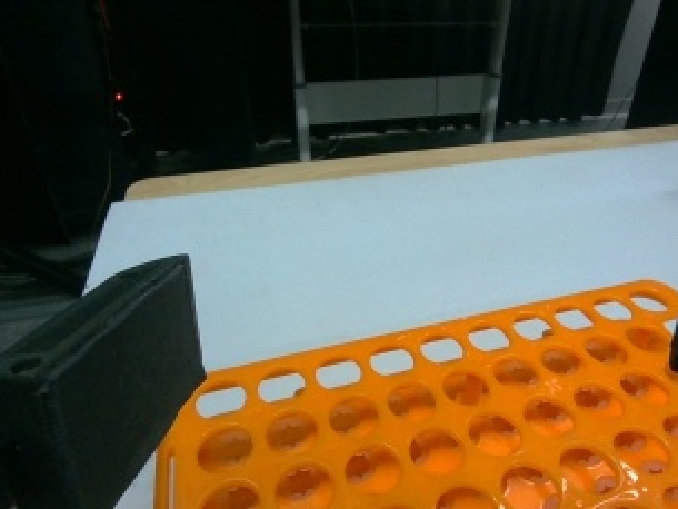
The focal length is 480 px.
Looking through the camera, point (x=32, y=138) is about 1.288 m away.
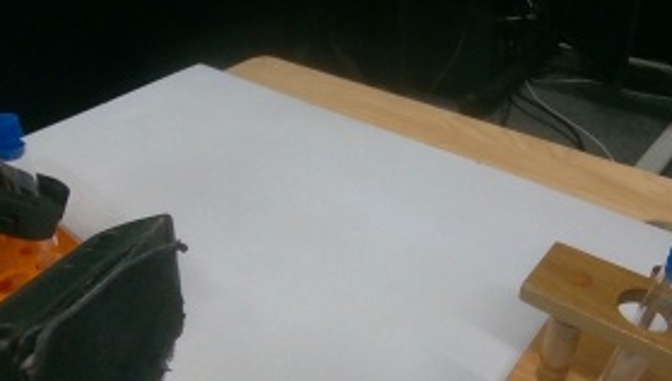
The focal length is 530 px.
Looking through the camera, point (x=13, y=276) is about 0.307 m away.
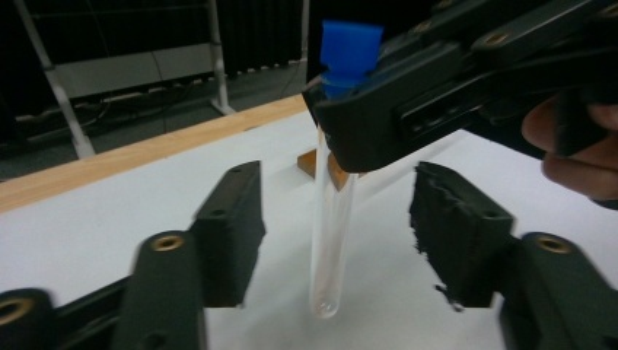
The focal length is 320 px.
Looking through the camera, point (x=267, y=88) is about 2.292 m away.
